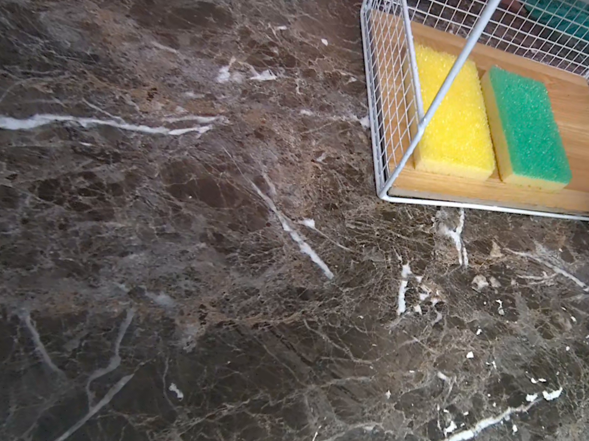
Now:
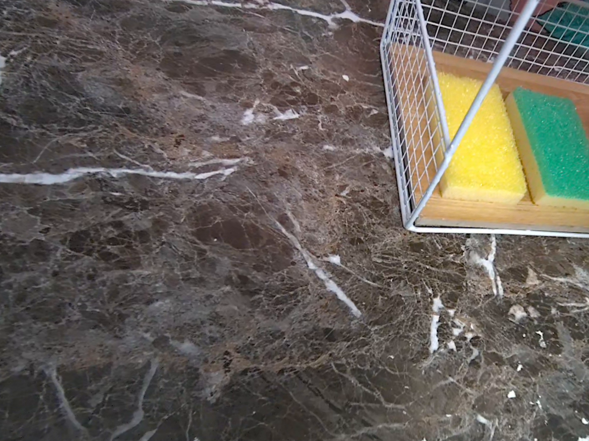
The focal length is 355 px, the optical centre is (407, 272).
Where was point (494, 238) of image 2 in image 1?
[462, 211]
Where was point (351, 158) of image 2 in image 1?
[328, 124]
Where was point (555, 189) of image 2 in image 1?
[521, 168]
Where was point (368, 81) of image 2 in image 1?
[347, 47]
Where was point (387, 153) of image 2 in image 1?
[363, 122]
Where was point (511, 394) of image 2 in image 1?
[470, 354]
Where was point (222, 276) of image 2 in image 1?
[197, 233]
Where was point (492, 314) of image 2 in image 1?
[457, 283]
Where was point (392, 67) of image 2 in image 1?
[372, 35]
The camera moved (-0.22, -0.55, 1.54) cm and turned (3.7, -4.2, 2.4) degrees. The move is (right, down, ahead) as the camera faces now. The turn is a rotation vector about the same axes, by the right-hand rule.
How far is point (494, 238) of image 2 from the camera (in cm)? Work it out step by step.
In image 1: (462, 211)
Lens distortion: small
With the camera's turn undone = (462, 211) rotated by (-3.7, 4.2, -2.4) degrees = (486, 231)
Shift in x = 486 - 494 = -8 px, too small to triangulate
Estimated depth: about 30.3 cm
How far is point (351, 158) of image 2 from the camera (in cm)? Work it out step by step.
In image 1: (328, 124)
Lens distortion: small, but non-square pixels can throw off triangulation
Estimated depth: about 28.9 cm
